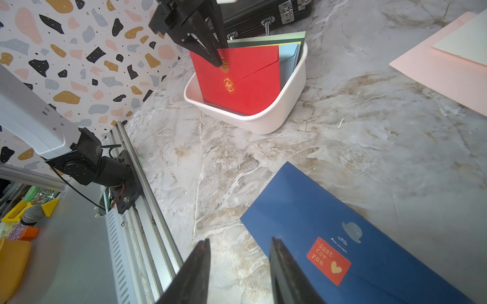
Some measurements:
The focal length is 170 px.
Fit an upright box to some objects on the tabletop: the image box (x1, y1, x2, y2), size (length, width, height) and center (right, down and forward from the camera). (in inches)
1. white plastic bin: [184, 43, 308, 135]; [9.8, 4.6, 2.4]; [-0.5, -3.3, 12.8] in

